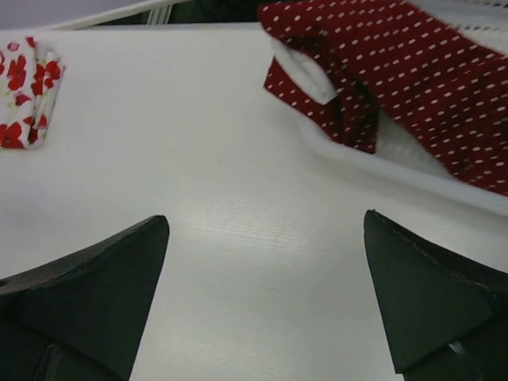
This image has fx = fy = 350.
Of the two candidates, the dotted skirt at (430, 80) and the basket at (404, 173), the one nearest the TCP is the basket.
